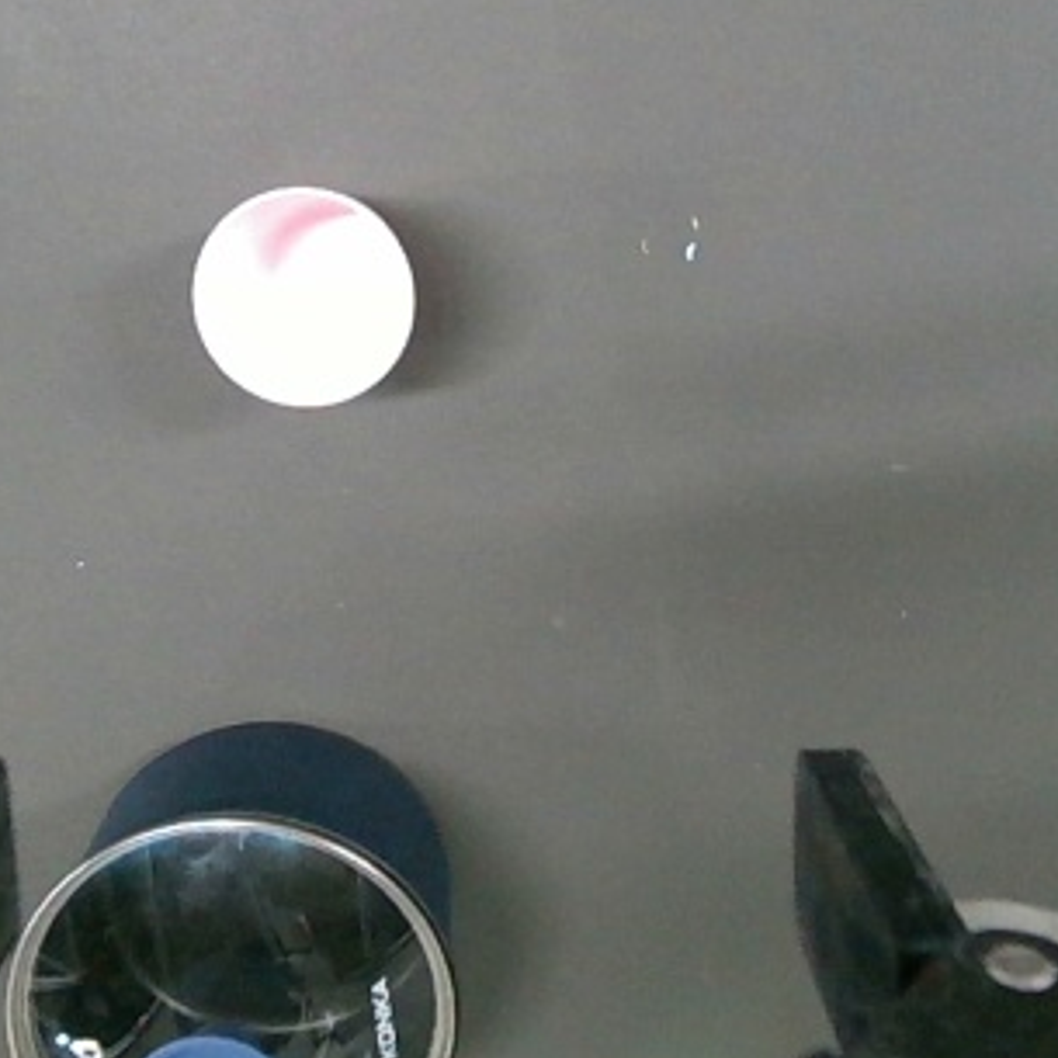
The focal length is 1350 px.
If someone slid the saucepan at pixel (272, 979) over to the pink cup at pixel (300, 300), would it travel up or down in the frame?
up
Is the pink cup at pixel (300, 300) broader than 40 mm? Return a boolean.
true
